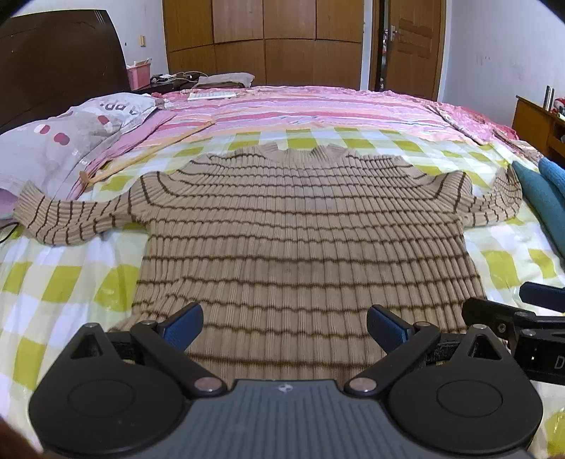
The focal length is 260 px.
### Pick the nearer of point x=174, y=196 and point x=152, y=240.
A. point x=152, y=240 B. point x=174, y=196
A.

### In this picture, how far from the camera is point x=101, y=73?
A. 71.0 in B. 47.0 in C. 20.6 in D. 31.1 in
D.

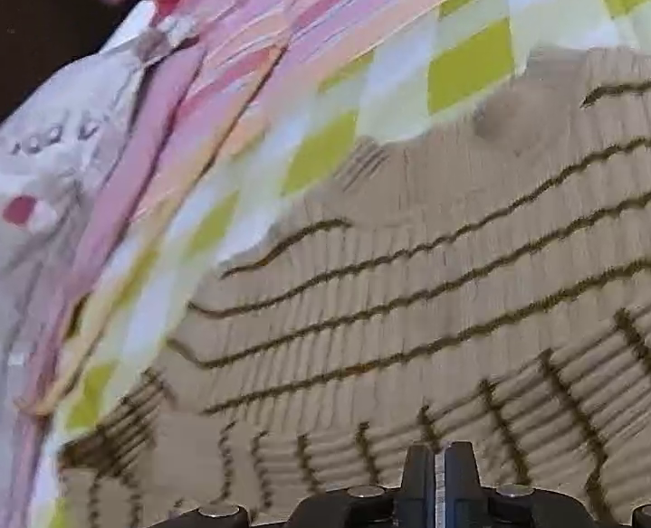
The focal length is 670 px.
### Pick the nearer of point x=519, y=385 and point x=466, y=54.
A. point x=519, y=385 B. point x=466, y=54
A.

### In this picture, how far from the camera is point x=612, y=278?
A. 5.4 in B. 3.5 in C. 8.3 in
C.

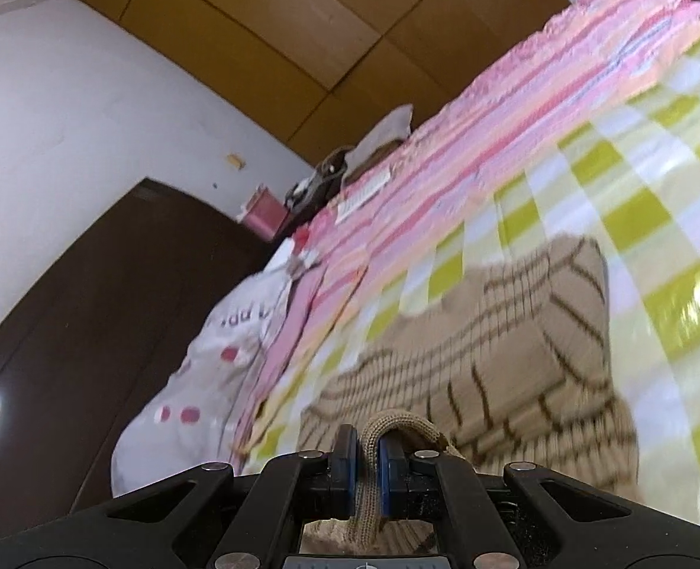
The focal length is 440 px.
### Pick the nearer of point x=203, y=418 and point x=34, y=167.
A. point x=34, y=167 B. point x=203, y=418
B.

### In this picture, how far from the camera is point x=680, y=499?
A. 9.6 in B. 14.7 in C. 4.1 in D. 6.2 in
D.

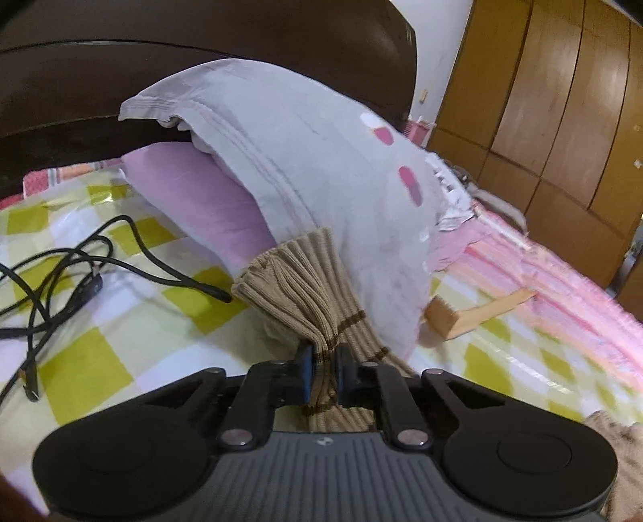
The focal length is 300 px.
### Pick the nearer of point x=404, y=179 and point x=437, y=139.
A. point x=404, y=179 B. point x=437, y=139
A.

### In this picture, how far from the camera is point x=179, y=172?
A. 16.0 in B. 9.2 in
B.

